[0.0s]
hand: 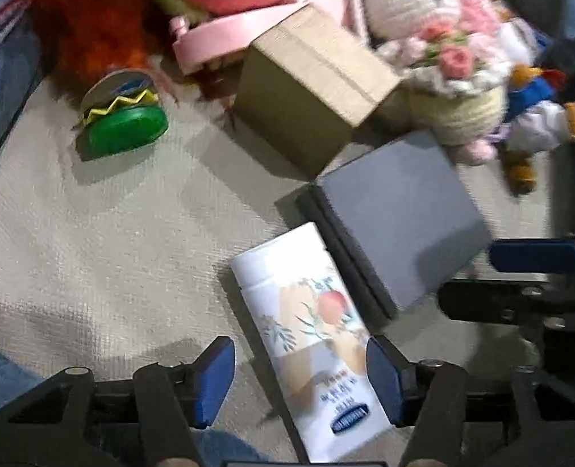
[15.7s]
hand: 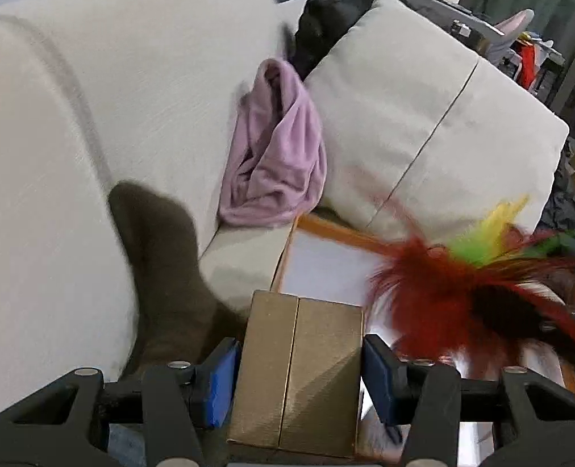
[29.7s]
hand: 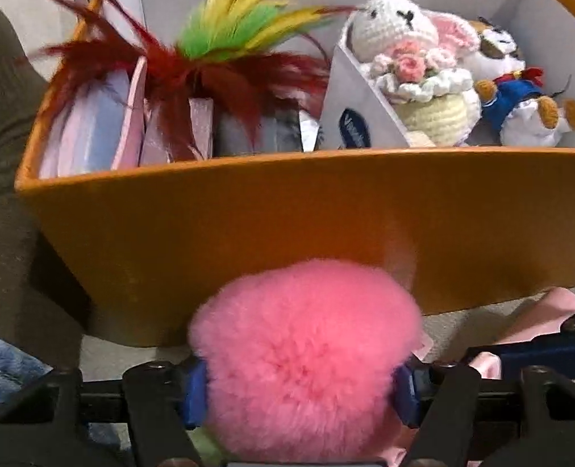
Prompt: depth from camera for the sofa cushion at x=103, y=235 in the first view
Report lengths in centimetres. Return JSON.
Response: {"result_cm": 18.1}

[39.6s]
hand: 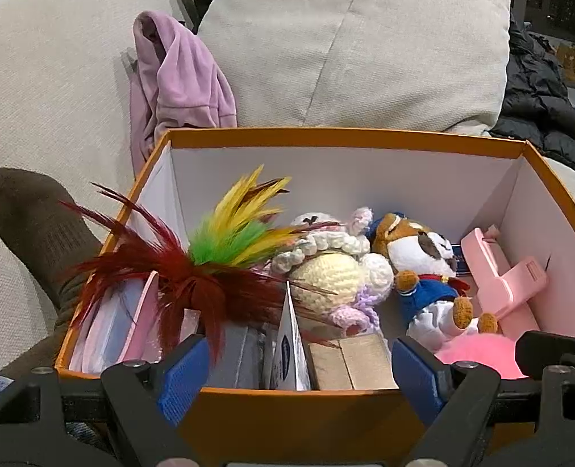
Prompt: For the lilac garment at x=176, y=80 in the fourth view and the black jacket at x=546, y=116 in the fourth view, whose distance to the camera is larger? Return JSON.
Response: {"result": "black jacket"}

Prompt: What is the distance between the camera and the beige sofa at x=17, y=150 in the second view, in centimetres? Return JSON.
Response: {"result_cm": 22.5}

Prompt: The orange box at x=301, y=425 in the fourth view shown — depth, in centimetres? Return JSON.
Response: {"result_cm": 14.5}

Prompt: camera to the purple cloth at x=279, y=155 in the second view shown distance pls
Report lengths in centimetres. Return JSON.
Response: {"result_cm": 48.3}

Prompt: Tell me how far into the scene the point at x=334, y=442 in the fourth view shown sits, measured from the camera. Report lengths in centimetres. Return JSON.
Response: {"result_cm": 15.1}

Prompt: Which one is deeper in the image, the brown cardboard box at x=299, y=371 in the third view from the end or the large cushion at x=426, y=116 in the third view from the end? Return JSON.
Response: {"result": "large cushion"}

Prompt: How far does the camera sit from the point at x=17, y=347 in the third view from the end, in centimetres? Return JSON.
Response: {"result_cm": 21.1}

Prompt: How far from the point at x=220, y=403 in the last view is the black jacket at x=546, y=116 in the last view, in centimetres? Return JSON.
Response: {"result_cm": 59.9}

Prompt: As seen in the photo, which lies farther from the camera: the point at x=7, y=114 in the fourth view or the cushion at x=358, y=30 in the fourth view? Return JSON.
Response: {"result": "cushion at x=358, y=30 in the fourth view"}

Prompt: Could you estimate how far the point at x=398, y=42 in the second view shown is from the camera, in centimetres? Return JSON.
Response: {"result_cm": 58.6}

